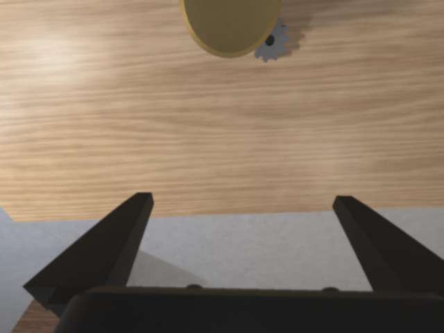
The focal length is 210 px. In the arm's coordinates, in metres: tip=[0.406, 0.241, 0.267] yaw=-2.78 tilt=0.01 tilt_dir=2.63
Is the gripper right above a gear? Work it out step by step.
Gear: at (275, 43)
Where the gripper would land: (232, 87)
Gap right in the picture ≈ 0.046 m
Gap up in the picture ≈ 0.052 m
Picture right, in the arm's axes = (cos(yaw), sin(yaw)) = (cos(-2.78), sin(-2.78)) = (-0.935, -0.354)
Picture up, in the arm's axes = (-sin(yaw), cos(yaw)) = (0.354, -0.935)
Move = gap right × picture right + gap up × picture up = 0.046 × (-0.935, -0.354) + 0.052 × (0.354, -0.935) = (-0.025, -0.065) m
Goal = tip + move = (0.406, 0.241) + (-0.025, -0.065) = (0.381, 0.176) m
Length of the move = √((-0.025)² + (-0.065)²) = 0.070 m
Lined up (within 0.02 m)? 0.070 ≥ 0.02, so no
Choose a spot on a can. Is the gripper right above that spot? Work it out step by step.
Can: at (230, 24)
Where the gripper would land: (232, 87)
Gap right in the picture ≈ -0.006 m
Gap up in the picture ≈ 0.072 m
Picture right, in the arm's axes = (cos(yaw), sin(yaw)) = (cos(-2.78), sin(-2.78)) = (-0.935, -0.354)
Picture up, in the arm's axes = (-sin(yaw), cos(yaw)) = (0.354, -0.935)
Move = gap right × picture right + gap up × picture up = -0.006 × (-0.935, -0.354) + 0.072 × (0.354, -0.935) = (0.031, -0.065) m
Goal = tip + move = (0.406, 0.241) + (0.031, -0.065) = (0.437, 0.176) m
Length of the move = √(0.031² + (-0.065)²) = 0.072 m
Lined up (within 0.02 m)? 0.072 ≥ 0.02, so no
